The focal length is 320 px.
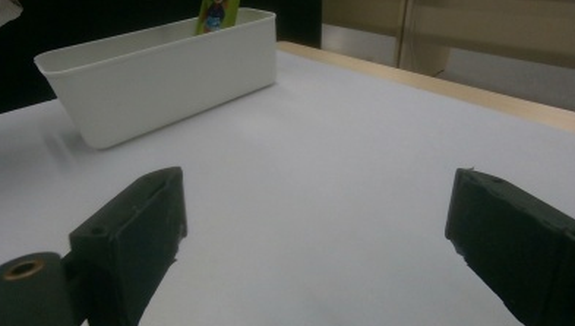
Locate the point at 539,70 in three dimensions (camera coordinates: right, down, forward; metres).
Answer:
(1.615, -0.592, 2.024)

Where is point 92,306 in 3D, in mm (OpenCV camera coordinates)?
(-39, 29, 64)

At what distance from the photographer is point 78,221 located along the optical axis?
0.267 m

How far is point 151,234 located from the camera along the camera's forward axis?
75 mm

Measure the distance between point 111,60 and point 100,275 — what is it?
0.313m

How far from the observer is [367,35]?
82.36 inches

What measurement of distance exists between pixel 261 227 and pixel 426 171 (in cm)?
15.8

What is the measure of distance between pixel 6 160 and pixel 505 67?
8.383 feet

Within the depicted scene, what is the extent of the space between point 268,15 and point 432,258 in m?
0.367

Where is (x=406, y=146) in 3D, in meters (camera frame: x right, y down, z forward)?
(0.120, -0.016, 0.323)

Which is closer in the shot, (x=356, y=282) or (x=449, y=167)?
(x=356, y=282)

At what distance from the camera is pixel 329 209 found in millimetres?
260

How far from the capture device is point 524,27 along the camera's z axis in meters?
1.304

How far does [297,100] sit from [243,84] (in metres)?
0.077

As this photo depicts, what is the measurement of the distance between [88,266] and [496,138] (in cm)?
36.7

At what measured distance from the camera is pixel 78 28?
0.702m

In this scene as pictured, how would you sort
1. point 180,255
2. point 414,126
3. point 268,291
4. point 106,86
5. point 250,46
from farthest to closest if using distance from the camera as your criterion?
1. point 250,46
2. point 414,126
3. point 106,86
4. point 180,255
5. point 268,291

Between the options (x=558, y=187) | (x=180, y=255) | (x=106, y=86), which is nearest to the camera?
(x=180, y=255)

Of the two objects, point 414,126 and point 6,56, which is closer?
point 414,126

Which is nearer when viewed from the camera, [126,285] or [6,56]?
[126,285]

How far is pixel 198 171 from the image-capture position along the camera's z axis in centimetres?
31.2

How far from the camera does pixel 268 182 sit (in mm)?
293

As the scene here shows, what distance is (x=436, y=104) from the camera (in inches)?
15.34
